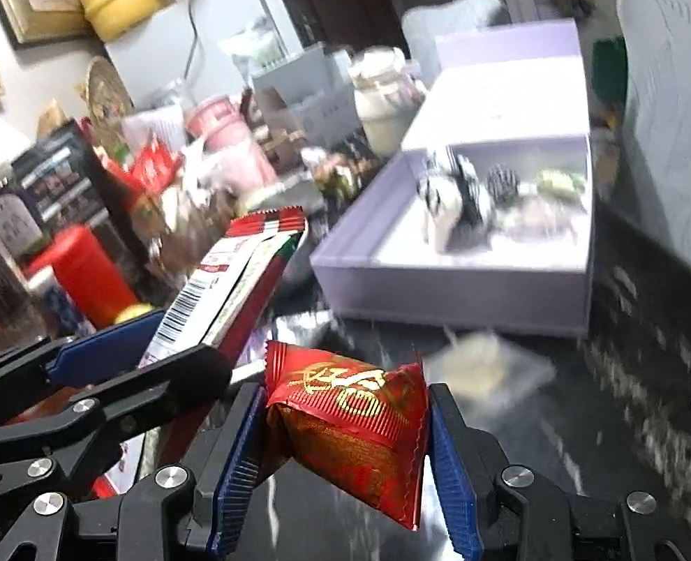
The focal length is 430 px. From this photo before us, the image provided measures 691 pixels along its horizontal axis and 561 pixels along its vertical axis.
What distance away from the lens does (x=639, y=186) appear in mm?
530

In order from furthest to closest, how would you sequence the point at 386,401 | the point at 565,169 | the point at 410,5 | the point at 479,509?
the point at 410,5, the point at 565,169, the point at 386,401, the point at 479,509

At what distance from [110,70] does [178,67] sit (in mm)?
303

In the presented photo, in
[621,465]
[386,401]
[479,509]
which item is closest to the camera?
[479,509]

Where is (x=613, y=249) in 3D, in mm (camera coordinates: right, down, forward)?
(233, -27, 321)

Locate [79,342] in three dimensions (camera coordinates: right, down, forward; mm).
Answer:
(-106, 25, 147)

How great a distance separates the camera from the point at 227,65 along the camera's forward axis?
3.450 ft

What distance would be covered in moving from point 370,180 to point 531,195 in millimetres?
264

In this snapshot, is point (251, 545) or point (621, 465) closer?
point (621, 465)

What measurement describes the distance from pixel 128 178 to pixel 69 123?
0.397 ft

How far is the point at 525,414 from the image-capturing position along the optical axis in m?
0.24

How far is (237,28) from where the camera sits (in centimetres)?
100.4

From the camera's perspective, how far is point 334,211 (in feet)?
1.86

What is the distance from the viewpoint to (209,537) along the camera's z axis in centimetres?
6.4

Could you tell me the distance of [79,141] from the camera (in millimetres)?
481

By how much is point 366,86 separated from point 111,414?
568 mm

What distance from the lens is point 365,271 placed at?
0.34 m

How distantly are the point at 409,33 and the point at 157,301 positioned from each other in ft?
2.68

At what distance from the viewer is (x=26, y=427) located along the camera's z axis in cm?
8.7

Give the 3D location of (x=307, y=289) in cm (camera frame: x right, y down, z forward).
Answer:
(-3.9, 1.0, 43.9)

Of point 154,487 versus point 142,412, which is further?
point 142,412

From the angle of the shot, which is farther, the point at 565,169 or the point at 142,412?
the point at 565,169

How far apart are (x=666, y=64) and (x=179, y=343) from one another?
67.0 centimetres
